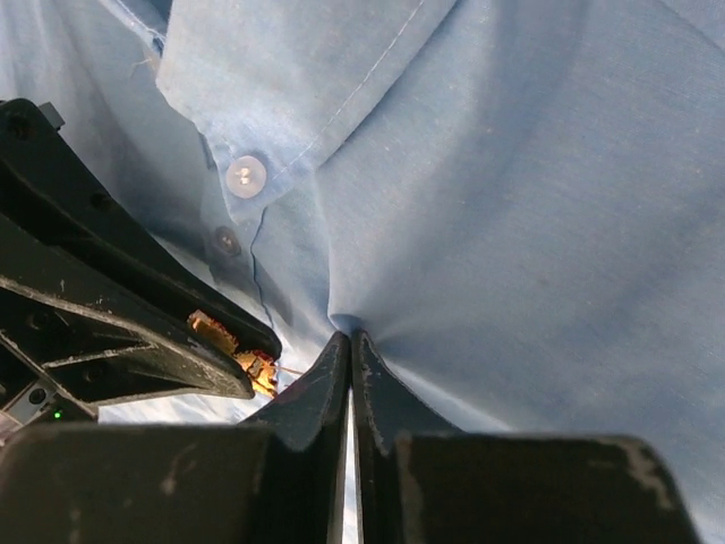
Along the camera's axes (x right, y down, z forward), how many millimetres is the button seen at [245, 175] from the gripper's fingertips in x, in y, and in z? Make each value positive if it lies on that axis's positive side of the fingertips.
(-34, -52, -8)
